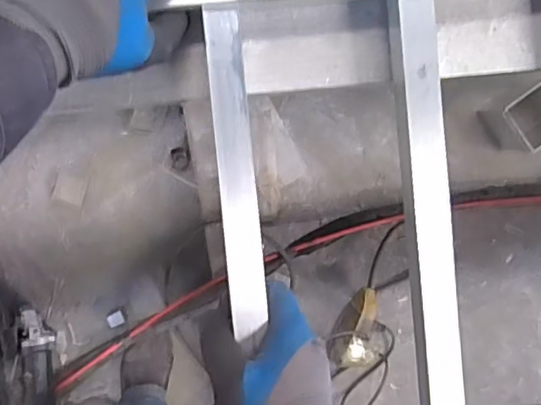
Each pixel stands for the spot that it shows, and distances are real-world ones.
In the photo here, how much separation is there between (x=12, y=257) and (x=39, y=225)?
8.1 centimetres

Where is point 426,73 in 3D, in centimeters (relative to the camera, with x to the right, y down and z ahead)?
(11.0, -9.1, 39.1)

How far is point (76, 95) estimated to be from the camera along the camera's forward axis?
39.65 inches

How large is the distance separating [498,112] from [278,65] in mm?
819

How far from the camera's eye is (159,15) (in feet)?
1.204

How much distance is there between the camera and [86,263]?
3.585 ft

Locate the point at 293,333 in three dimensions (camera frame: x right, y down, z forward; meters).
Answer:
(0.015, 0.090, 0.391)

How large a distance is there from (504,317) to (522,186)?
28.4 cm

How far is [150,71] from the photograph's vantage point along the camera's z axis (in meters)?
0.398

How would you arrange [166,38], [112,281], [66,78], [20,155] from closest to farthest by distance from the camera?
[66,78] < [166,38] < [20,155] < [112,281]

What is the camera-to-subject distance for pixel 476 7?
0.422 m

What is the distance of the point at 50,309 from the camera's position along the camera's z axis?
1088 mm

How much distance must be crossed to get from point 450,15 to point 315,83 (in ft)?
0.381

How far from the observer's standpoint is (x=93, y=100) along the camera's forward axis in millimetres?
1019

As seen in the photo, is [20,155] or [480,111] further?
[480,111]

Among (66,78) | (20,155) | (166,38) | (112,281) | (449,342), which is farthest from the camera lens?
(112,281)

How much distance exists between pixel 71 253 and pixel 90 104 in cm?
29.9

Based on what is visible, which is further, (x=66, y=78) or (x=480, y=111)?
(x=480, y=111)

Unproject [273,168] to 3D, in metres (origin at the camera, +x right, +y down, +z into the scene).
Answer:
(0.005, -0.068, 1.103)

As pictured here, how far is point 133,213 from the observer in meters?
1.095

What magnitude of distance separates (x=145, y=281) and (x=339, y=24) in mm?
816

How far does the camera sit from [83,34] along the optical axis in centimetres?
31.0
